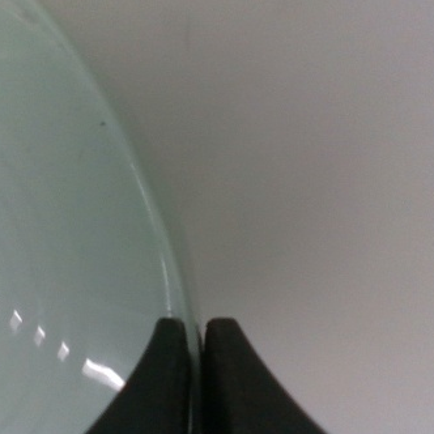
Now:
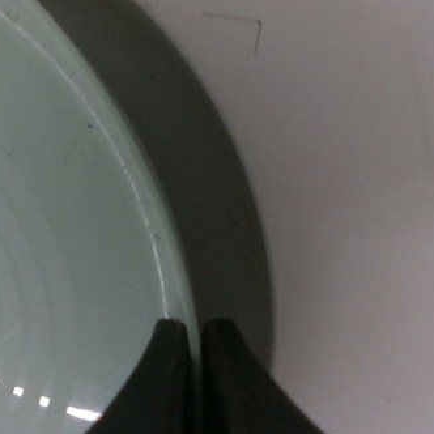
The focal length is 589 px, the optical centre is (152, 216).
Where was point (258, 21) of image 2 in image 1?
out of view
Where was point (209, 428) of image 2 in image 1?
on the gripper
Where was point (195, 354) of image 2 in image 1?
on the gripper
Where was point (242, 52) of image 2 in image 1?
out of view
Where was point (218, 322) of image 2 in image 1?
on the gripper
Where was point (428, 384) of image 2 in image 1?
out of view
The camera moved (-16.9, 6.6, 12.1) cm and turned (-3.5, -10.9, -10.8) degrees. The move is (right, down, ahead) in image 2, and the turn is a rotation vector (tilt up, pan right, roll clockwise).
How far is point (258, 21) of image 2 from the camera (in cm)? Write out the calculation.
Same point in image 1: out of view, so can't triangulate
Depth by eye ≈ 13.8 cm
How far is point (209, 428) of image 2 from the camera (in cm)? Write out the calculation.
Same point in image 1: it moves with the camera, so can't triangulate
Depth by eye ≈ 10.2 cm
